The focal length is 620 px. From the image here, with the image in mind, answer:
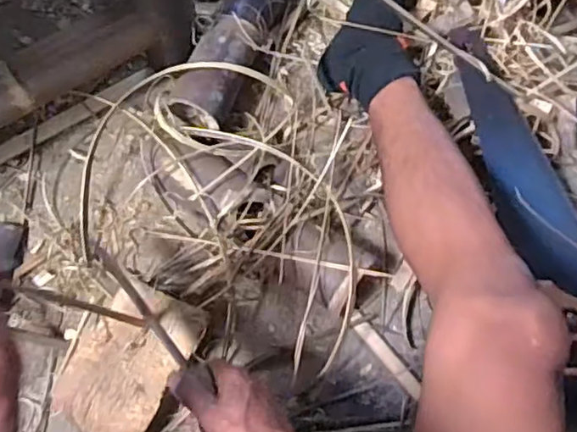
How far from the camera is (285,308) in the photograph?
2.455 ft

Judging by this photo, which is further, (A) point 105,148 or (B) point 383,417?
(A) point 105,148

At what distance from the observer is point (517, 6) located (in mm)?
763

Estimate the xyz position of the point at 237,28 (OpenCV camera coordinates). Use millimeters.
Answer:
(-64, -236, 770)

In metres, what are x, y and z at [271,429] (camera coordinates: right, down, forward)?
(-0.015, 0.185, 0.548)

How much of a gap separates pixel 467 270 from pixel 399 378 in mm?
165

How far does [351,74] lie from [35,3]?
46.5 centimetres

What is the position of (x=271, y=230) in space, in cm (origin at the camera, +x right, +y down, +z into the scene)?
(-2.0, 1.7, 70.8)

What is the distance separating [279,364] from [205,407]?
0.17 metres

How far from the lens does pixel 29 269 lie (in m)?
0.75

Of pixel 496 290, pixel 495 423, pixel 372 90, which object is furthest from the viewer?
pixel 372 90

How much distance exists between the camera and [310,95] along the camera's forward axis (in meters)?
0.82

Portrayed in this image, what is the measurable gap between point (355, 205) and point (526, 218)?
0.646 feet

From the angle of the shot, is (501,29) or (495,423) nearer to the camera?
(495,423)

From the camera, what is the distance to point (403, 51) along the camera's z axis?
2.495 ft

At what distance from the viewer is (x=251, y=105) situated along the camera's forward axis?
0.81m

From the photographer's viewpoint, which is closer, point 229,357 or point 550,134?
point 229,357

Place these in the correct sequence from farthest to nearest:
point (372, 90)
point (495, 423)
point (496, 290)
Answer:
point (372, 90) > point (496, 290) > point (495, 423)

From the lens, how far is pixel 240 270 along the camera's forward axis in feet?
2.41

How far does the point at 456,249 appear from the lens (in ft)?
2.11

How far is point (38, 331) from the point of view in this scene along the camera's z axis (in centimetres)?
73.2

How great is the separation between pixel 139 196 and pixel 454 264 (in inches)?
15.50

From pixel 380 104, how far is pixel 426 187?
124 mm
